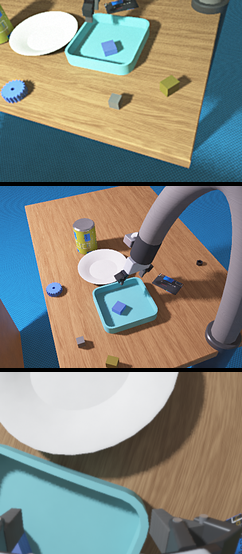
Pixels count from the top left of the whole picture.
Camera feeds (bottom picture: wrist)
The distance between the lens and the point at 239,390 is 0.143 m.
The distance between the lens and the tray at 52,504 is 0.149 m.
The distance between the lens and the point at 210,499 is 0.143 m.
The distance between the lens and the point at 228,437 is 0.143 m.
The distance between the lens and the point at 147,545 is 0.146 m.
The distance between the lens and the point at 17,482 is 0.151 m.
